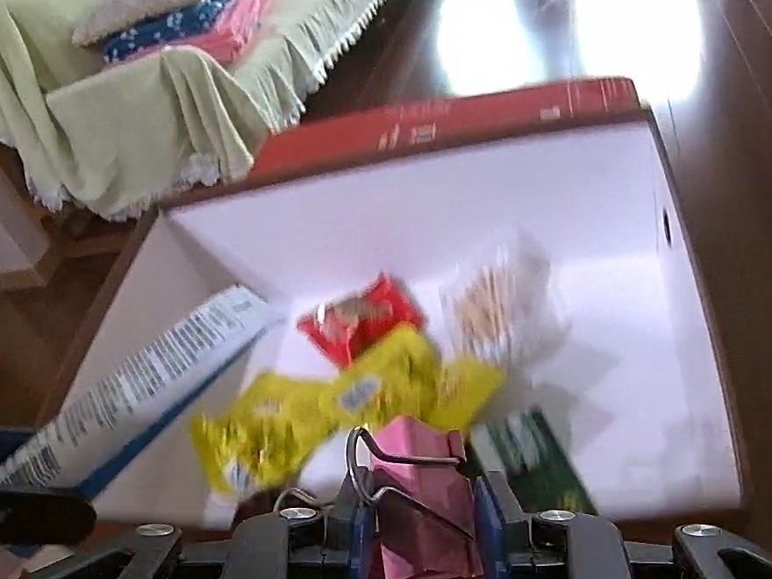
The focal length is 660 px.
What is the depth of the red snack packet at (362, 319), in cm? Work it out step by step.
Real size ≈ 7.2 cm
Endpoints: (316, 345), (408, 296)
Size in the image = √((408 - 316)² + (345 - 296)²) = 104 px
Distance from the camera = focal length · real size / size in the image = 660 · 7.2 / 104 = 45.7 cm
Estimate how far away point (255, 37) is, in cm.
169.7
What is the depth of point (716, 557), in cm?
7.7
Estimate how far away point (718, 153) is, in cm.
154.2
